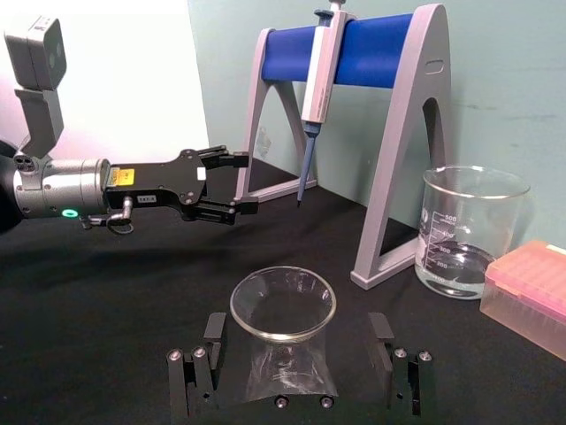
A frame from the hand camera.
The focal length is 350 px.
For the spot at (470,291) versus the spot at (264,53), closer to the camera is the spot at (470,291).
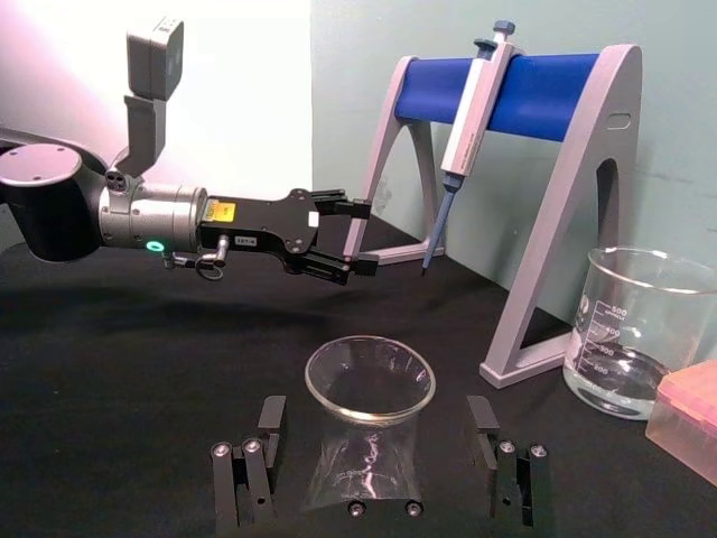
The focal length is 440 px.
For the spot at (662,328) versus the spot at (81,344), closer to the camera is the spot at (662,328).
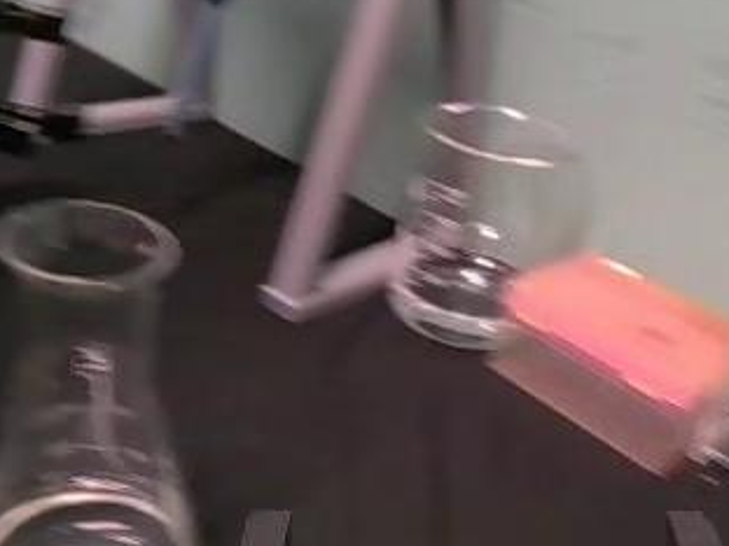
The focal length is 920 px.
For the spot at (244,10) versus the spot at (716,376), closer to the camera is the spot at (716,376).
